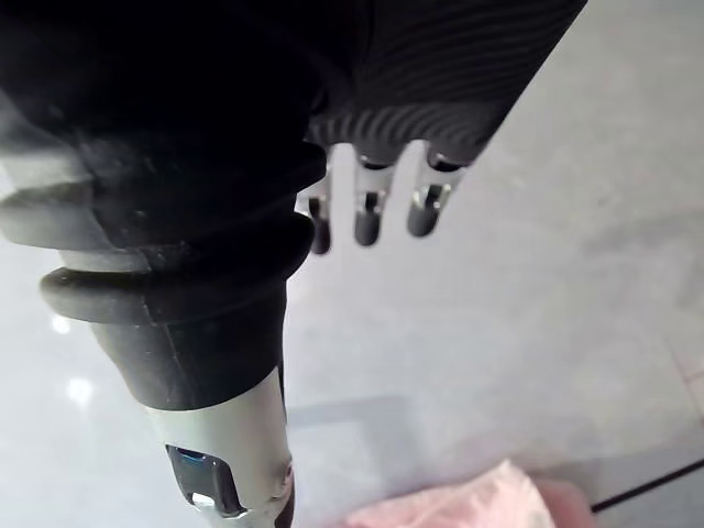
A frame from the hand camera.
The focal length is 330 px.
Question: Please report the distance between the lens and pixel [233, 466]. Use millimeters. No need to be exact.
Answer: About 86 mm.

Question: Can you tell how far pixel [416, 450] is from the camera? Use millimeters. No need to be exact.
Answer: About 444 mm.

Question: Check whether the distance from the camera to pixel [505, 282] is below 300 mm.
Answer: No.

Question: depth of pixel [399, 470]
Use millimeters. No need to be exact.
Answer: About 442 mm.

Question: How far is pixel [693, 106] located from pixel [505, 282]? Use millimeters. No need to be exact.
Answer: About 401 mm.

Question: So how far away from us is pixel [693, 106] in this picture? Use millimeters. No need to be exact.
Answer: About 484 mm.

